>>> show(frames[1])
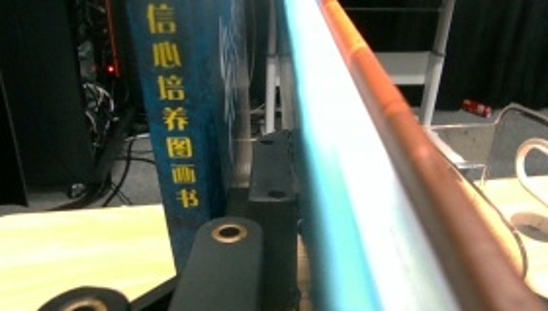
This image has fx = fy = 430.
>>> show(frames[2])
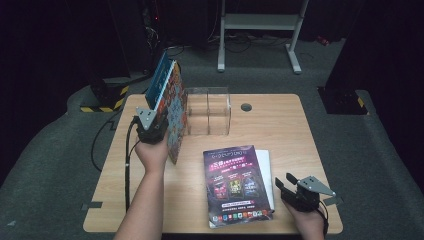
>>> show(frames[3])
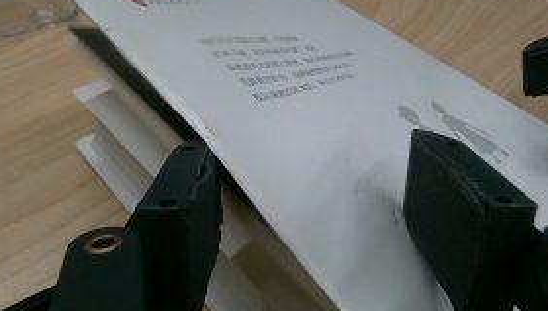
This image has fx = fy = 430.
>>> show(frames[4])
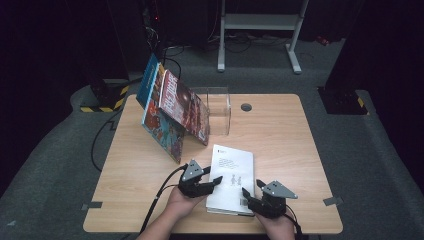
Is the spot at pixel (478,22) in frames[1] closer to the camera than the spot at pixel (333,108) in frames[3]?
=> no
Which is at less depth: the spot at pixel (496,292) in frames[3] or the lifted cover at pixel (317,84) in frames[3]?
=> the spot at pixel (496,292) in frames[3]
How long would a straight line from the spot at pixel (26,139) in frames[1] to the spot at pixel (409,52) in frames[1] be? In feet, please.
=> 5.3ft
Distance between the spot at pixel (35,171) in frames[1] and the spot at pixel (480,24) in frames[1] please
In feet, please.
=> 6.8ft
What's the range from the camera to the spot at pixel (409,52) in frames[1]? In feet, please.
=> 6.4ft
